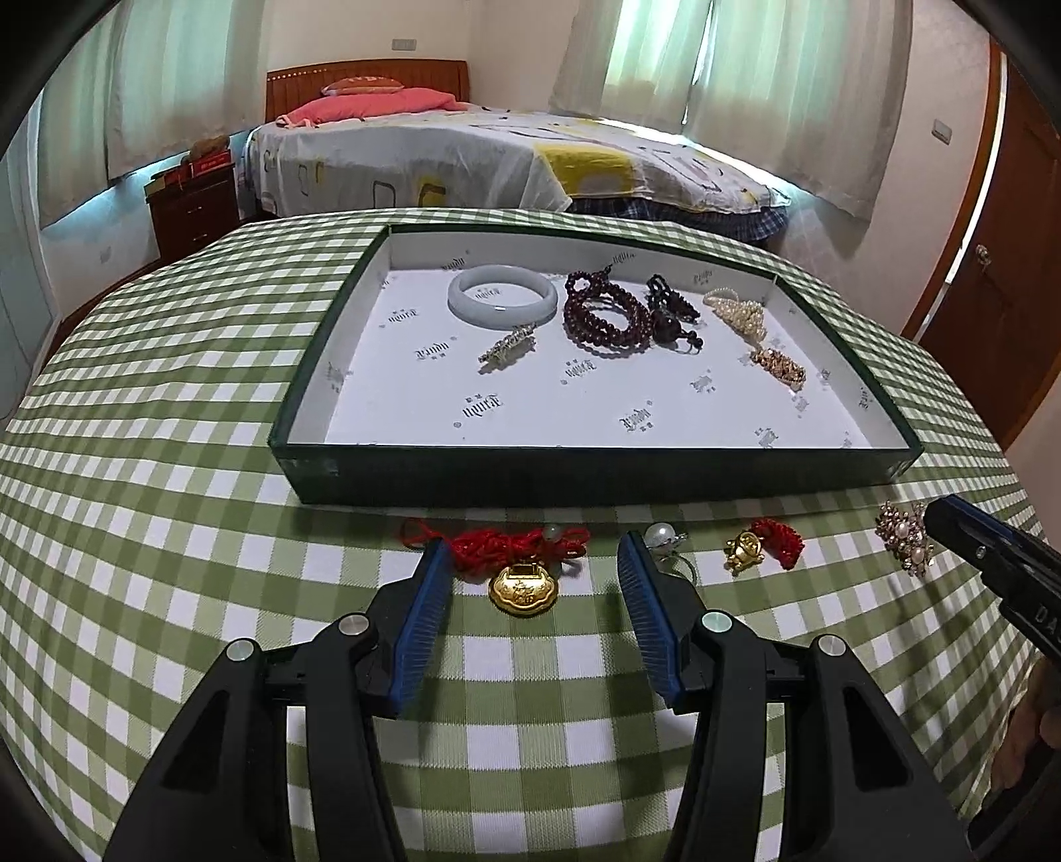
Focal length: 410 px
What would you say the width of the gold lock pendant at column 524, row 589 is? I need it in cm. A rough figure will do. approximately 2 cm
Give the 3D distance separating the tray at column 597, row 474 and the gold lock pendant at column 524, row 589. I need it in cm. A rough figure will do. approximately 4 cm
